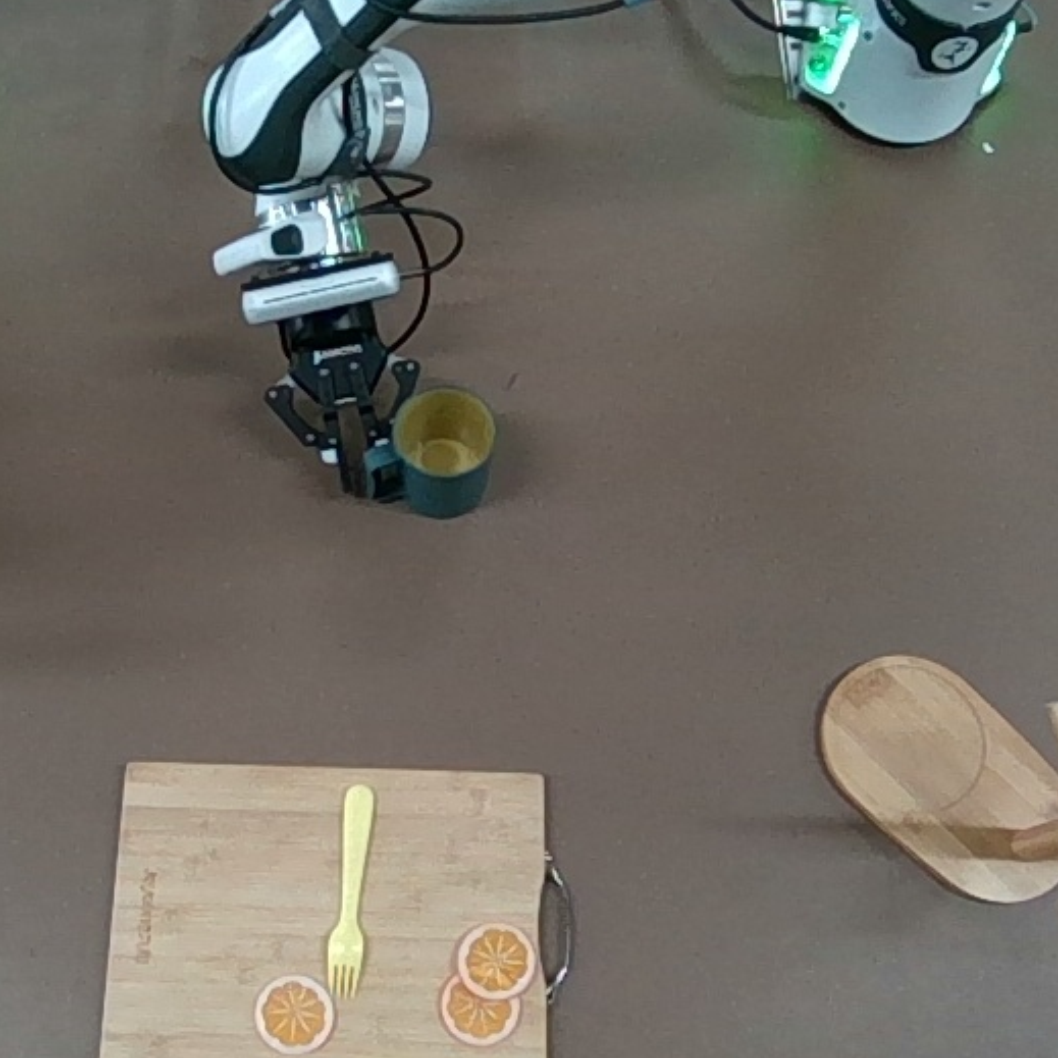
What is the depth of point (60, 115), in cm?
130.9
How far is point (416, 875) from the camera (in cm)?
102.7
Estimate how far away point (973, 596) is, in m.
1.120
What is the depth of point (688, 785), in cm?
106.6
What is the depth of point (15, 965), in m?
1.028
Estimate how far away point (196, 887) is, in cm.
102.9
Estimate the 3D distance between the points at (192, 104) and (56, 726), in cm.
61.2
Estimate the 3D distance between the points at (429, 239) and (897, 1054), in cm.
77.9
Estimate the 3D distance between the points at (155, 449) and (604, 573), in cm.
40.3
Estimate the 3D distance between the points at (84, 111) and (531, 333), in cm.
49.3
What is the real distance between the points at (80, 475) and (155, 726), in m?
0.236
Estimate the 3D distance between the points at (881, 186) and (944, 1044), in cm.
76.1
